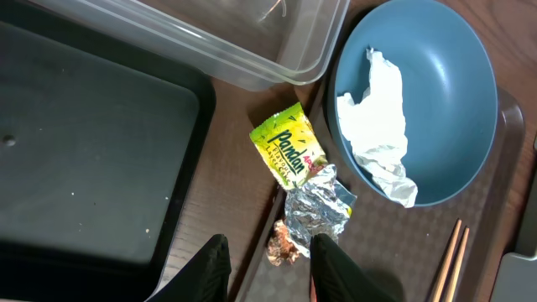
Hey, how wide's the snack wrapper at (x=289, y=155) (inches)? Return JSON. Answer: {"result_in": 2.1}
